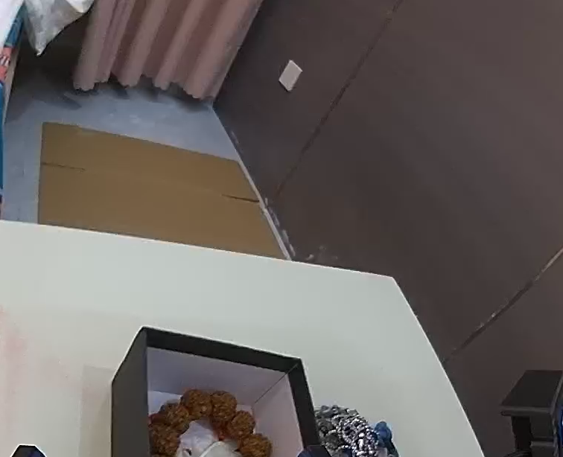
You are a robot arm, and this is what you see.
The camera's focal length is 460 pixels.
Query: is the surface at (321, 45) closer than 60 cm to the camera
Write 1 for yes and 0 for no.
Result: 0
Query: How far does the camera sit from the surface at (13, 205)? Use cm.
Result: The camera is 92.7 cm from the surface at (13, 205).
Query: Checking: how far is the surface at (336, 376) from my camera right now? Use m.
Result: About 0.372 m from the camera.
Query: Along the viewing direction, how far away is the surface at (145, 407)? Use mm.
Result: It's about 192 mm away.
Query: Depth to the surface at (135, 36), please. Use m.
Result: It's roughly 1.480 m from the lens.
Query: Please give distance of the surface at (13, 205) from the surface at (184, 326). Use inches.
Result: My estimate is 32.3 in.
